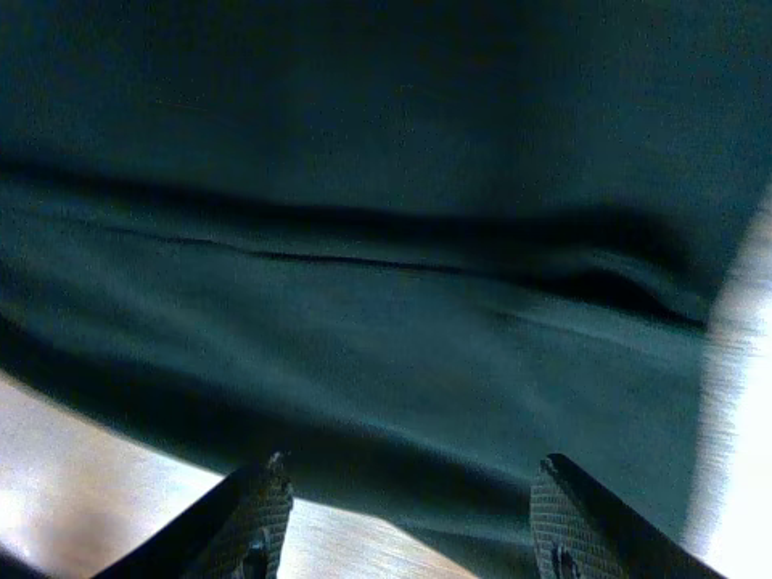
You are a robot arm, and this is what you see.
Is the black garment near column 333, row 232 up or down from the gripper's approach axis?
up
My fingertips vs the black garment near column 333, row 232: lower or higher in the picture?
lower
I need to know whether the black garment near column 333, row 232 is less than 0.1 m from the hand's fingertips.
yes
